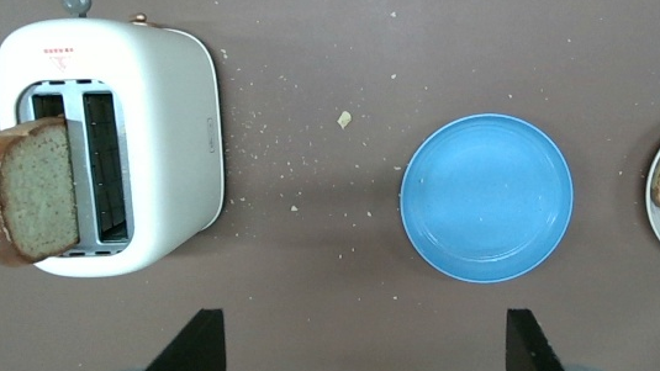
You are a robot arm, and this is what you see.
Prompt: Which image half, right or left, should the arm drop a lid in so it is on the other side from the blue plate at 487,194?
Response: left

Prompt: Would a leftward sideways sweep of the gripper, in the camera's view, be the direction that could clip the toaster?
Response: yes

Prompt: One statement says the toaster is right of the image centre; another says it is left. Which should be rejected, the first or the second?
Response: the first

